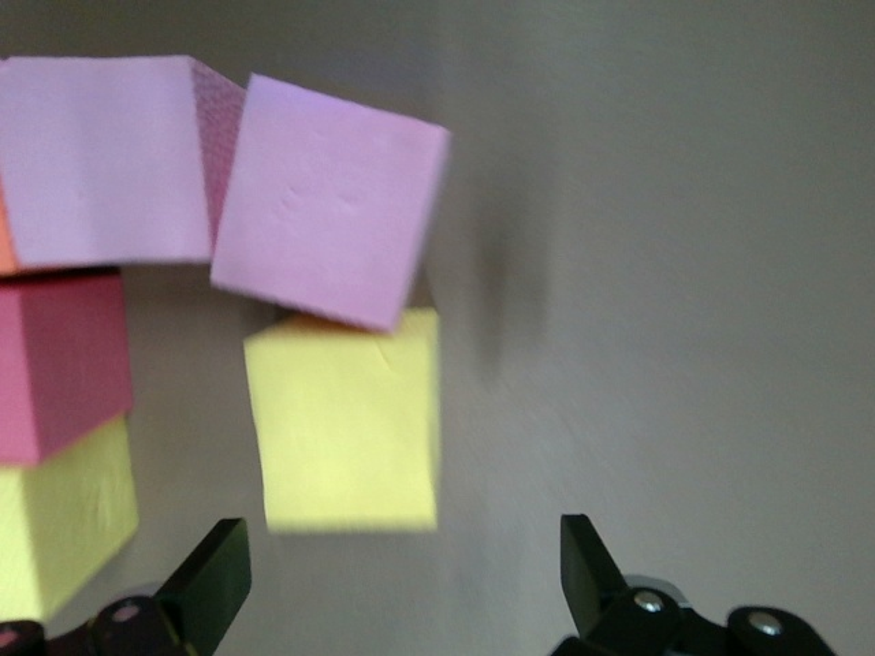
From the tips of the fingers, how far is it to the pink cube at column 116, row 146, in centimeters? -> 14.2 cm
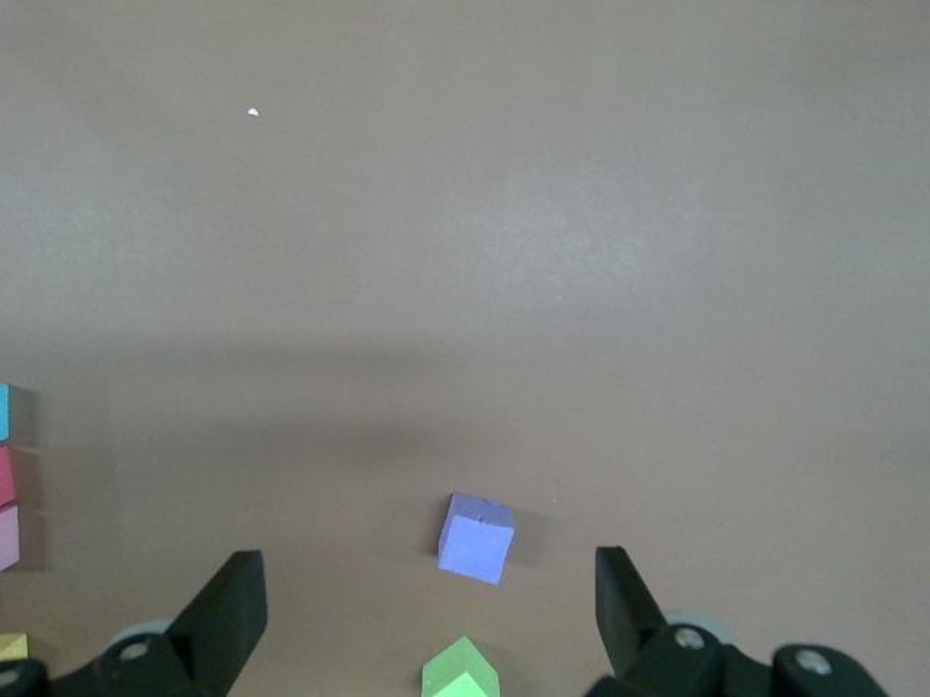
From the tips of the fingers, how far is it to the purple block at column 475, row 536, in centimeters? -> 40.1 cm
